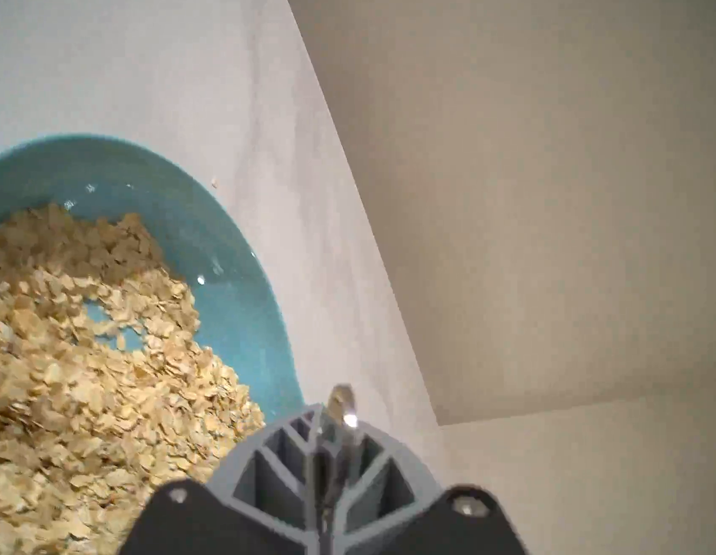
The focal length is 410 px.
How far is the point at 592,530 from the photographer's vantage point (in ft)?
3.24

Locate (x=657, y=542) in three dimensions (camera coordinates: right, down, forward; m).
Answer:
(0.777, 0.665, 0.897)

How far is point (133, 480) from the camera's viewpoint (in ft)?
0.48

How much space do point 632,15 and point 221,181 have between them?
82.7cm

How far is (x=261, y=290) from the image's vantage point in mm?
236

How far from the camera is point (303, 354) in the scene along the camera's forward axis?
39.0 centimetres

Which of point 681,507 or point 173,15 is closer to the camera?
point 173,15

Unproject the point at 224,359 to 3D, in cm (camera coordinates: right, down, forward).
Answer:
(-7.9, 4.9, 24.0)

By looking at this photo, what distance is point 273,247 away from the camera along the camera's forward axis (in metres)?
0.38

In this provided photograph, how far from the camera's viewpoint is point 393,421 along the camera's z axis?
674 mm

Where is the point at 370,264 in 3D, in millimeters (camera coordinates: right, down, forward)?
(27, -26, 765)

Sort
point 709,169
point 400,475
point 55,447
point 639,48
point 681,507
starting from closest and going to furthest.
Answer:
point 400,475, point 55,447, point 639,48, point 709,169, point 681,507

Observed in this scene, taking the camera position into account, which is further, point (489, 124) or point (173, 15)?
point (489, 124)

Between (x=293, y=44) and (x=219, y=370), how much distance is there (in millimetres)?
553

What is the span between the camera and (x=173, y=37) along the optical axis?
292mm

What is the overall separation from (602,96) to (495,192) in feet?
0.93

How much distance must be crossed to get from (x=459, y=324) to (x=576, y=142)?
1.757ft

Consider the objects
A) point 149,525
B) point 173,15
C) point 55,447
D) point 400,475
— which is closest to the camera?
point 149,525

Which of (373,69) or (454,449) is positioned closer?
(373,69)

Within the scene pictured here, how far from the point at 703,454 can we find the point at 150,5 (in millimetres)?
1526

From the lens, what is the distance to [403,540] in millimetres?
61

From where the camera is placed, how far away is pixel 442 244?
1004 mm

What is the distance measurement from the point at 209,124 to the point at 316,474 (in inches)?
11.93
